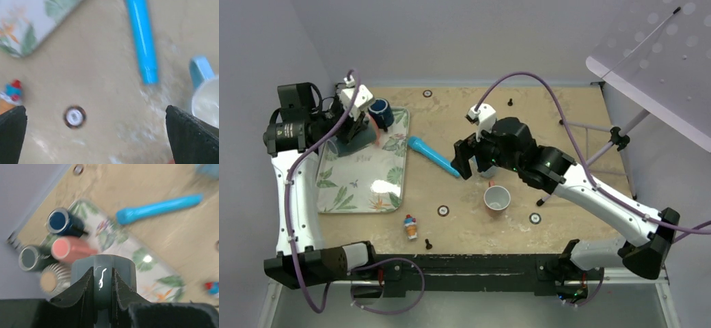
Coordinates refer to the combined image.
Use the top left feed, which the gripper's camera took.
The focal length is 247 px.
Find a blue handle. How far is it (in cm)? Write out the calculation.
Pixel: (202, 68)
Opposite edges: (193, 57), (204, 81)
Size in the image = sqrt((204 - 193)^2 + (81 - 57)^2) = 26 px
True size: about 3.3 cm
Distance from the camera = focal length * true size / size in the image = 247 * 3.3 / 26 = 31.3 cm
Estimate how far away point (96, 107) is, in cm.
42.4
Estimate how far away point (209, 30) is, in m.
0.416
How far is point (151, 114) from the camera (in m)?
0.406
